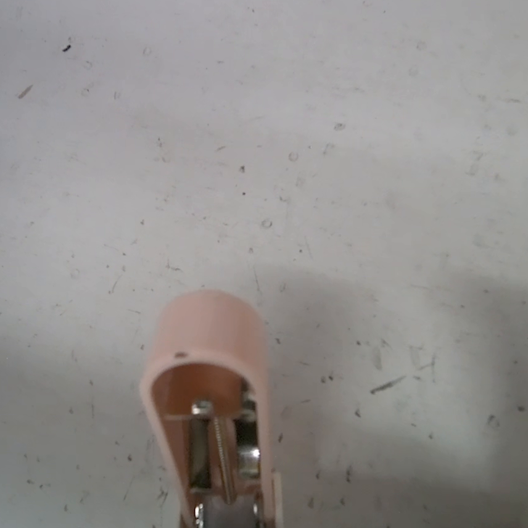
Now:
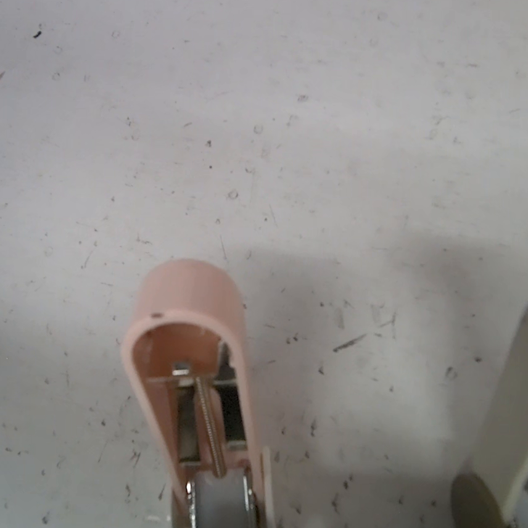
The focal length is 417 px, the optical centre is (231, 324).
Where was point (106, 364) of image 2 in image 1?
[133, 395]
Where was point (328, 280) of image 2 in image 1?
[365, 318]
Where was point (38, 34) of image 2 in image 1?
[67, 47]
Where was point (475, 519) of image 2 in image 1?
out of view
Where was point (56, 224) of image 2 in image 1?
[83, 246]
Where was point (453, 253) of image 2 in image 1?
[495, 295]
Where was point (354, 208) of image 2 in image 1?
[393, 244]
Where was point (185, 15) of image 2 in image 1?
[219, 35]
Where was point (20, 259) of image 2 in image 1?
[45, 281]
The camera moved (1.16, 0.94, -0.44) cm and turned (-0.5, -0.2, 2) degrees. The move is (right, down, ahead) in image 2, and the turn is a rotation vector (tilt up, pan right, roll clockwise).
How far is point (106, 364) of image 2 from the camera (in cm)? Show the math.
Match in image 1: (133, 395)
Lens distortion: small
Corrected for the turn = (133, 395) rotated by (0.5, 0.2, -2) degrees = (137, 395)
Shift in x = 137 - 106 = 31 px
Pixels from centre = 137 - 231 = -94 px
Depth = (focal length * move right - pixels from centre * move ahead) / shift = (417 * 1.16 - (-94) * (-0.44)) / 31 = (483.72 - 41.36) / 31 = 442.36 / 31 = 14.3 cm
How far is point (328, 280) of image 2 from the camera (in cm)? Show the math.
Match in image 1: (365, 318)
Lens distortion: small
Corrected for the turn = (365, 318) rotated by (0.5, 0.2, -2) degrees = (366, 310)
Shift in x = 366 - 328 = 38 px
Pixels from centre = 366 - 231 = 135 px
Depth = (focal length * move right - pixels from centre * move ahead) / shift = (417 * 1.16 - 135 * (-0.44)) / 38 = (483.72 - (-59.4)) / 38 = 543.12 / 38 = 14.3 cm
